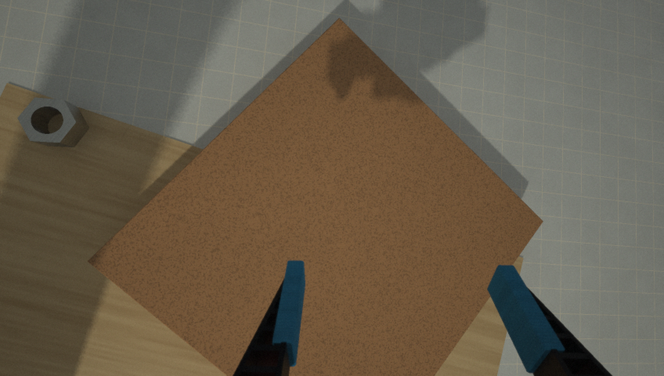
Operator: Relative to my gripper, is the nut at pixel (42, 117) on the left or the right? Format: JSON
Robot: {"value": "left"}
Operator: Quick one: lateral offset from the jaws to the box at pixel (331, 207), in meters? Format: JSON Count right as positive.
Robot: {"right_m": -0.029}
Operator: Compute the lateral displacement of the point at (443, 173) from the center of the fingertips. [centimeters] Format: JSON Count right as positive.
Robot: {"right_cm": 6.4}
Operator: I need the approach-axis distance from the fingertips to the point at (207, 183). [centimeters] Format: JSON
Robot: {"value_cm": 10.0}
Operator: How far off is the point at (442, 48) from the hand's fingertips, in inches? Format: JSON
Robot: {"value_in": 10.6}
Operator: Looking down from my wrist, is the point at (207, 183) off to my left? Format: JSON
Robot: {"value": true}
